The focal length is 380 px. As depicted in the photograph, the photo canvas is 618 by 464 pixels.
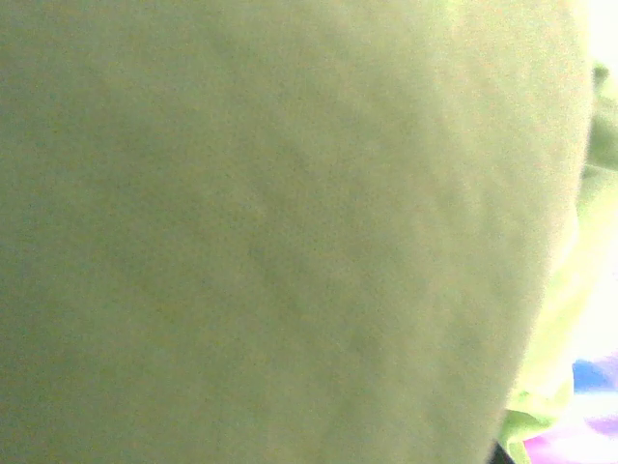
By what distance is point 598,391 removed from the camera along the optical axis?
533 millimetres

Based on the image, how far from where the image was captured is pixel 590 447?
669mm

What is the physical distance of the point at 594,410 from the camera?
57.4 centimetres
